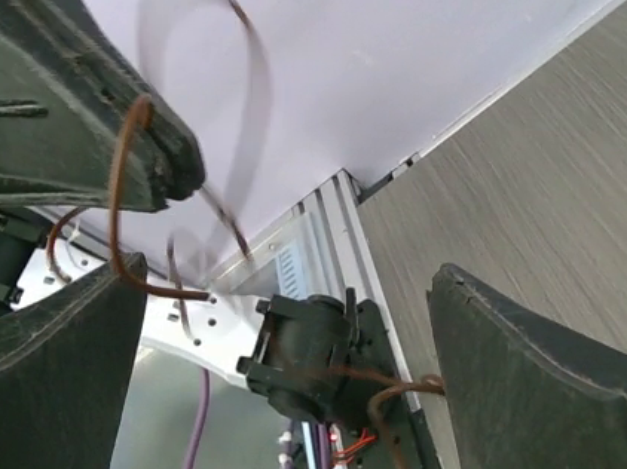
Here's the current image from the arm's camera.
1. More than 1 meter between the camera and the spot at pixel [254, 33]?
A) Yes B) No
B) No
2. What's the depth to the spot at pixel [294, 217]?
A) 0.762 meters B) 1.555 meters C) 6.466 meters D) 3.171 meters
A) 0.762 meters
3. Of the spot at pixel [534, 468] and the spot at pixel [248, 8], which is a longer way from the camera?
A) the spot at pixel [534, 468] B) the spot at pixel [248, 8]
B) the spot at pixel [248, 8]
